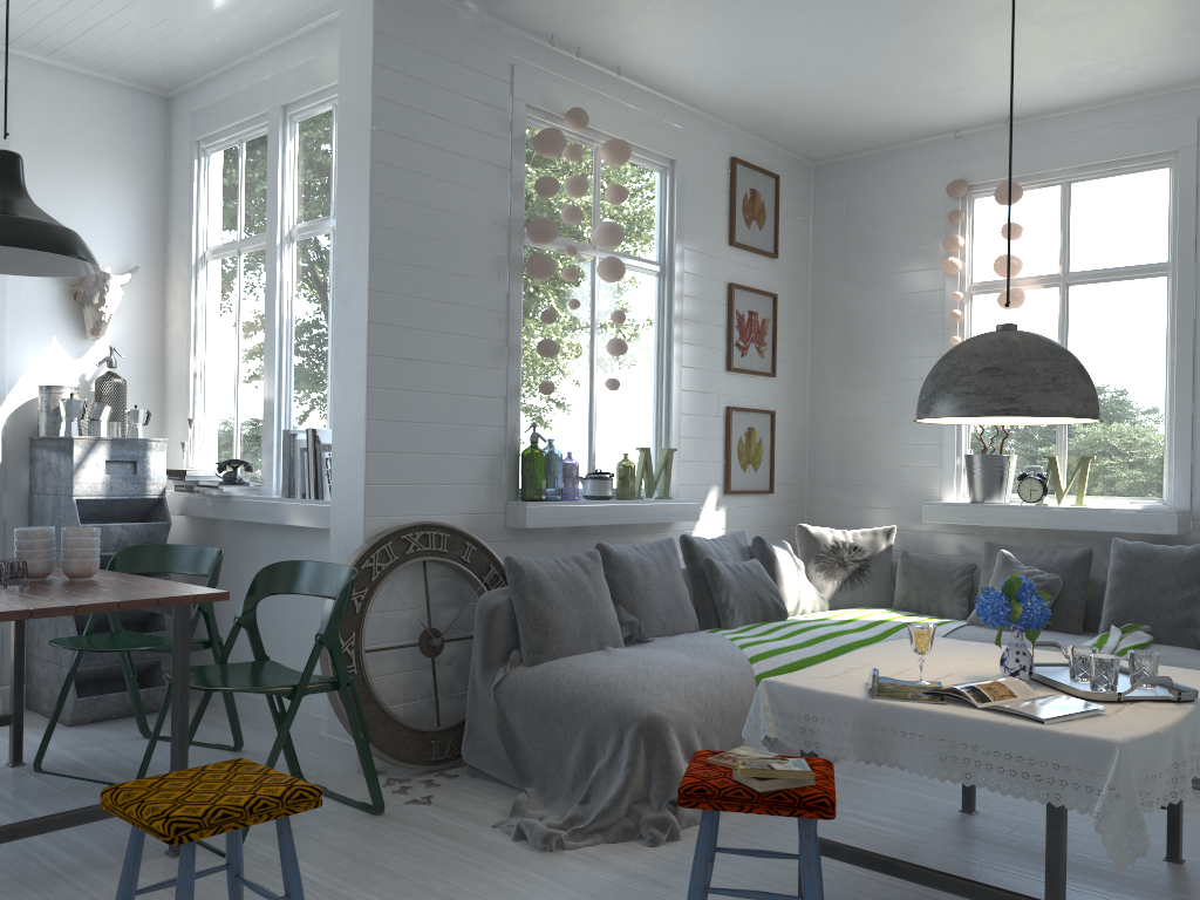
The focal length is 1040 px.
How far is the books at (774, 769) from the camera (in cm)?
282.4
